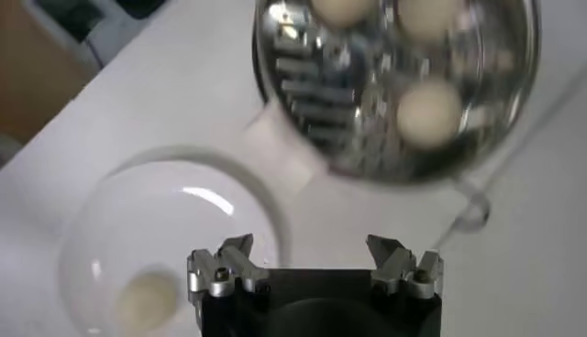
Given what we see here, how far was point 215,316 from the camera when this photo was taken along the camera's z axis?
0.422ft

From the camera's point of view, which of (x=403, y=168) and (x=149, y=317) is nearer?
(x=403, y=168)

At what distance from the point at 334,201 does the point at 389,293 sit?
0.368 m

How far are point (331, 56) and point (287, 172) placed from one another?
14.4cm

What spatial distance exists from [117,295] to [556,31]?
0.894 metres

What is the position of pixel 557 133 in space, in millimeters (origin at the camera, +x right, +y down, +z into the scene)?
(501, -75, 580)

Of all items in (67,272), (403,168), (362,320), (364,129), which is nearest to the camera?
(362,320)

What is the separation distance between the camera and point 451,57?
365mm

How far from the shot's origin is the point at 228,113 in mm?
473

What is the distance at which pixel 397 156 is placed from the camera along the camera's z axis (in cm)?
36.1

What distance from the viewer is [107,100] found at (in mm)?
441

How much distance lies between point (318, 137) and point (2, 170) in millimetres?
443

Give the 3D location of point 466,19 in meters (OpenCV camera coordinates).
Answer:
(0.201, -0.181, 0.358)

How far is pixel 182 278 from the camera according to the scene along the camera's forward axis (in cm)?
46.9

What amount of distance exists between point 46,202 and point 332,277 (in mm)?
467

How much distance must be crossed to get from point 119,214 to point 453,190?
21.96 inches

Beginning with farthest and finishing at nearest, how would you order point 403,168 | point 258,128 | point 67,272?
point 67,272
point 403,168
point 258,128

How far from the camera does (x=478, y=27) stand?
0.355m

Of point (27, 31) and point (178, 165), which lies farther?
point (27, 31)

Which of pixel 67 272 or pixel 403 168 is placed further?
pixel 67 272

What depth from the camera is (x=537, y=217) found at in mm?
587

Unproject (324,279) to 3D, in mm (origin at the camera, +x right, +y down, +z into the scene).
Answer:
(14, 56, 158)

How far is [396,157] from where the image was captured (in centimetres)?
36.0
